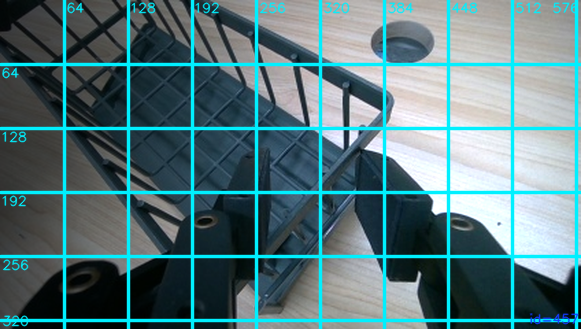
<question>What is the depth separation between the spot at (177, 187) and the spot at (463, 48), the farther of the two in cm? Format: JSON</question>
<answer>{"estimate_cm": 3.4}</answer>
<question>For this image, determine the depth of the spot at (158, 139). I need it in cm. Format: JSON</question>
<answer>{"estimate_cm": 21.2}</answer>
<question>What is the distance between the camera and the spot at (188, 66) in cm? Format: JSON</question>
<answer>{"estimate_cm": 22.5}</answer>
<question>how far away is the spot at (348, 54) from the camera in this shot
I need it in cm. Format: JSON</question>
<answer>{"estimate_cm": 25.1}</answer>
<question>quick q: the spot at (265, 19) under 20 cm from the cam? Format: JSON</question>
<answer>{"estimate": false}</answer>
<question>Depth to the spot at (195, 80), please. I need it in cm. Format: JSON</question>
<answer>{"estimate_cm": 22.4}</answer>
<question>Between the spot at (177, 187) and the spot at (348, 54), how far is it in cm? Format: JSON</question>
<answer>{"estimate_cm": 17.3}</answer>
